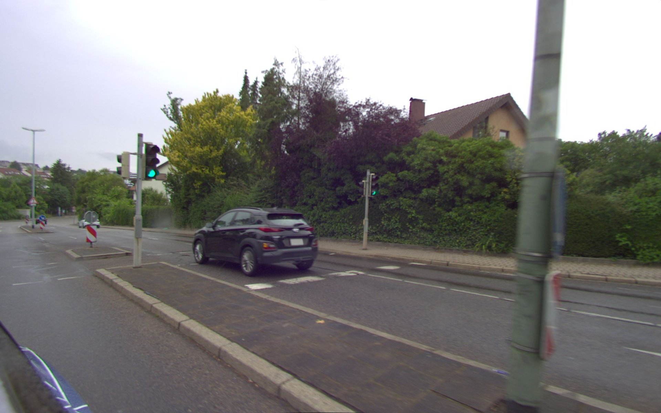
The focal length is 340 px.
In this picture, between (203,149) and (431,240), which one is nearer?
(431,240)

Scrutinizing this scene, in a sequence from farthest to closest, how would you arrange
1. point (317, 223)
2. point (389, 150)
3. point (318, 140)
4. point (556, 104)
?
point (318, 140) → point (389, 150) → point (317, 223) → point (556, 104)

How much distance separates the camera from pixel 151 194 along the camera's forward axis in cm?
4275

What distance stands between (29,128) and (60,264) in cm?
3710

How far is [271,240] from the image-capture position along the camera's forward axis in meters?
7.07

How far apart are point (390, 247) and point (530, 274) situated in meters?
5.60

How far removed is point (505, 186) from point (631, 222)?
349 cm

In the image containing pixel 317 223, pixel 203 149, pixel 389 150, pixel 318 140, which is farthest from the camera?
pixel 203 149

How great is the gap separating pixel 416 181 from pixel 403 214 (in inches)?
53.1

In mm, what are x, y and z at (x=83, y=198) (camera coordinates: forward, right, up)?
(62005, -43661, 1264)

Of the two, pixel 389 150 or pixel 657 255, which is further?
pixel 389 150

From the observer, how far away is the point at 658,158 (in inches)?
459

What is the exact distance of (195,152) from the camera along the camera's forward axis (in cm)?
2714

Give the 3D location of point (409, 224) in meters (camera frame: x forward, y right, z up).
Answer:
(13.44, 3.29, -0.75)

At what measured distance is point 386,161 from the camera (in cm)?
1559

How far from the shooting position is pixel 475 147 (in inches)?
483

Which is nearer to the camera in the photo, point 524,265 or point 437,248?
point 524,265

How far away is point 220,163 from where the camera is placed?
2846 cm

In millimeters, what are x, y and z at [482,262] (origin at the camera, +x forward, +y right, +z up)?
(10001, 4567, -1602)

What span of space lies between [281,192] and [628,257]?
1799cm

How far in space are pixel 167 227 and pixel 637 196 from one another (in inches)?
1311

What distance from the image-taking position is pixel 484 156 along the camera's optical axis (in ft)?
38.9

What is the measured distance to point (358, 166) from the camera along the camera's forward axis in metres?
15.8
